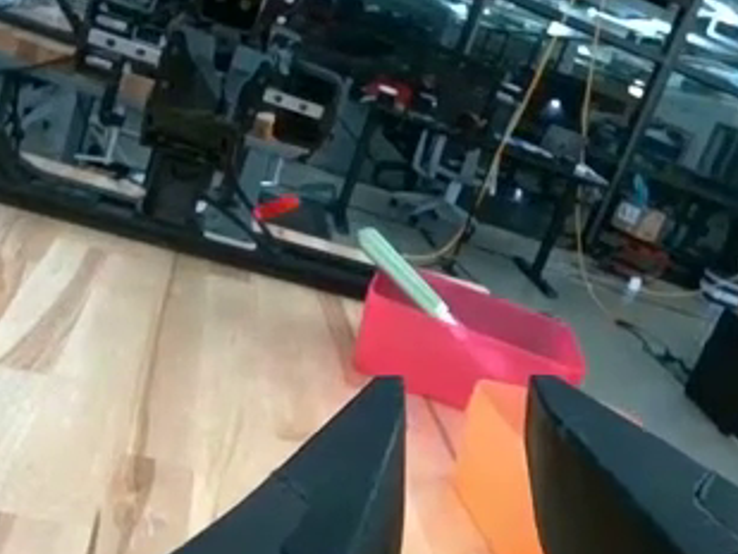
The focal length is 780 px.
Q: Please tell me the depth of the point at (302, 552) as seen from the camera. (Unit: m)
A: 0.06
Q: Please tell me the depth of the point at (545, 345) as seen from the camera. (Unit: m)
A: 0.70
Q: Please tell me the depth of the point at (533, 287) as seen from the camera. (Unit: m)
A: 4.49
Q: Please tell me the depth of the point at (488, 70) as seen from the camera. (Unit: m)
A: 4.16
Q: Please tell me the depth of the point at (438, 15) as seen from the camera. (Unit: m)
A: 4.42
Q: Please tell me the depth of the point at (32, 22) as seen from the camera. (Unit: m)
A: 1.60
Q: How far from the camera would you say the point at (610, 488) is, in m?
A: 0.08
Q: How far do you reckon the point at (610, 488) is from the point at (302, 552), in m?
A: 0.03
